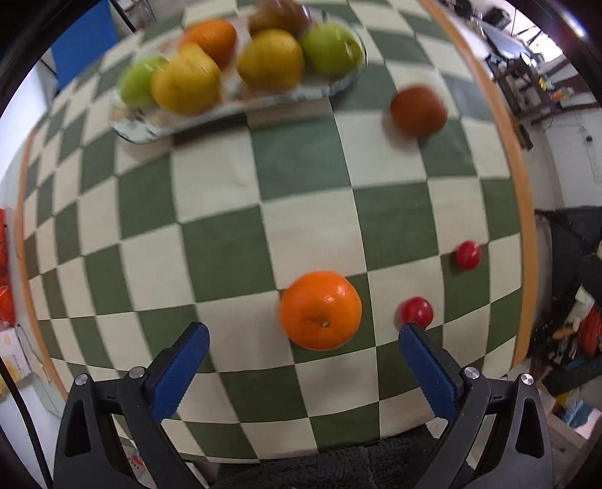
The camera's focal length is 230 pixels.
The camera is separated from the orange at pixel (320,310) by 150 millimetres.
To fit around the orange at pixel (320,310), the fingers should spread 58 millimetres.
